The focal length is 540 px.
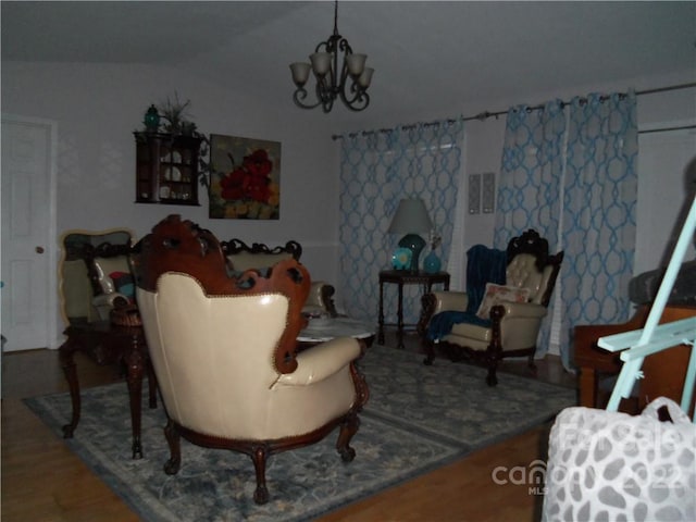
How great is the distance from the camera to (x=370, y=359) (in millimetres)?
4793

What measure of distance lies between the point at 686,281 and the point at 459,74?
3463 millimetres

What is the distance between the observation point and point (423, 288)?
19.9ft

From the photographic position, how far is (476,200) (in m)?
5.67

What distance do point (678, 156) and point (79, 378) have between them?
16.3 feet

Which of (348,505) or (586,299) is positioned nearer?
(348,505)

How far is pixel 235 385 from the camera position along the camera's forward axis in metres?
2.09

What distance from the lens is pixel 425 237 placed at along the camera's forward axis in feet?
20.0

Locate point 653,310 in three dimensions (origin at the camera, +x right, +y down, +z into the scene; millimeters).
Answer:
(607, 99, 1075)

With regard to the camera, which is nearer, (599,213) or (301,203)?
(599,213)

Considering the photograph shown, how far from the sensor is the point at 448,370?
4461 mm

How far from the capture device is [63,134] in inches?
203

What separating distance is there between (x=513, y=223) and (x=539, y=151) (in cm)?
70

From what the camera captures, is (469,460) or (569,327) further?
(569,327)

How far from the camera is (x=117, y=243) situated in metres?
5.46

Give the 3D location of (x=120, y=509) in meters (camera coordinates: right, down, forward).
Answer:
(-0.92, 1.00, 2.18)

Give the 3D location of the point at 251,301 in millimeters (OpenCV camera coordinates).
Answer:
(-355, 150, 1990)

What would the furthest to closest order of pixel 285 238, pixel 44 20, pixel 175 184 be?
pixel 285 238
pixel 175 184
pixel 44 20

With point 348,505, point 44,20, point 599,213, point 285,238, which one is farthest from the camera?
point 285,238

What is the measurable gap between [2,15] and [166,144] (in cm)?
205

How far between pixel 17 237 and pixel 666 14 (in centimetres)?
554

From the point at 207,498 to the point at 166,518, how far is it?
7.9 inches

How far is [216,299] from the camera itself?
202 centimetres
